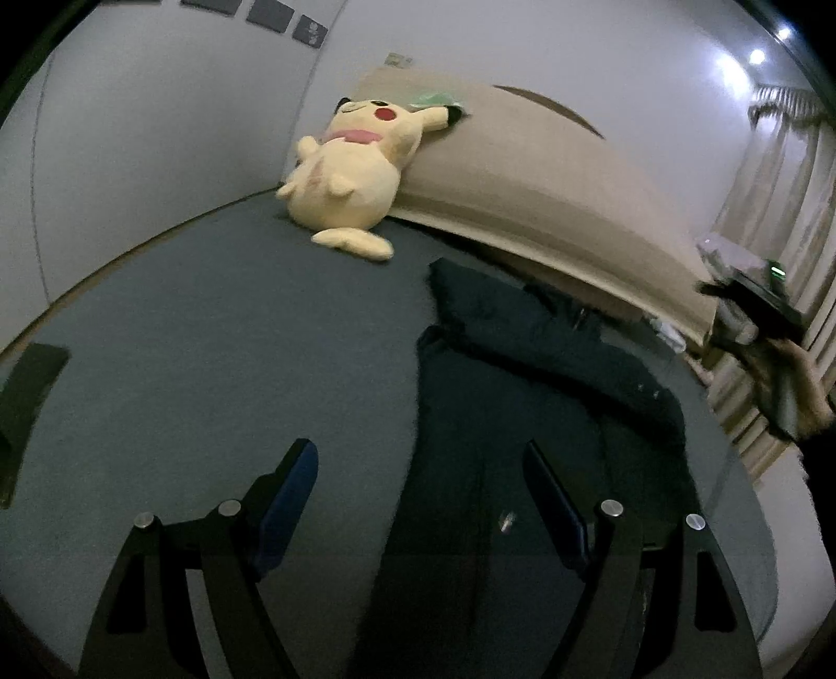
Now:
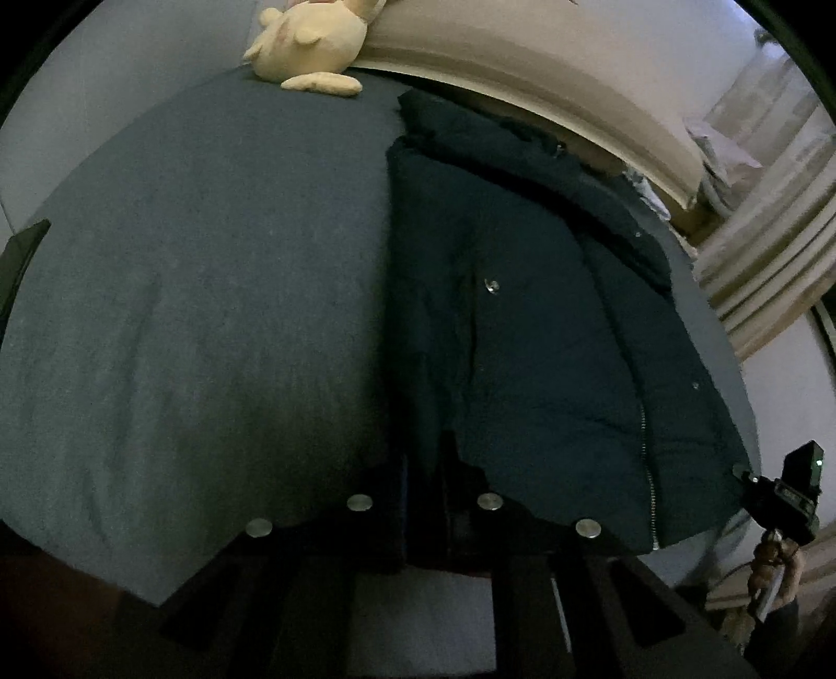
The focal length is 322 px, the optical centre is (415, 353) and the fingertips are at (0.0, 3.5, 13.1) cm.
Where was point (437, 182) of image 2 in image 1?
[464, 386]
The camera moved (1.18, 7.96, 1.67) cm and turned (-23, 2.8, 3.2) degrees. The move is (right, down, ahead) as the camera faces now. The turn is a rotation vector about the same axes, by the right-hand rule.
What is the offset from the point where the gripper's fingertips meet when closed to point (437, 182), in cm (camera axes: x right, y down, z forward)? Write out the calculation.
In image 1: (464, 386)
Lens distortion: too large to triangulate
Depth by eye ≈ 28.0 cm
Right of the camera ≈ 2.1 cm
Down from the camera ≈ -16.6 cm
Offset = (right, down, depth) - fingertips = (2.1, -16.6, 28.0) - (0.0, 3.5, 13.1) = (2.1, -20.1, 14.9) cm
Between the fingers? no
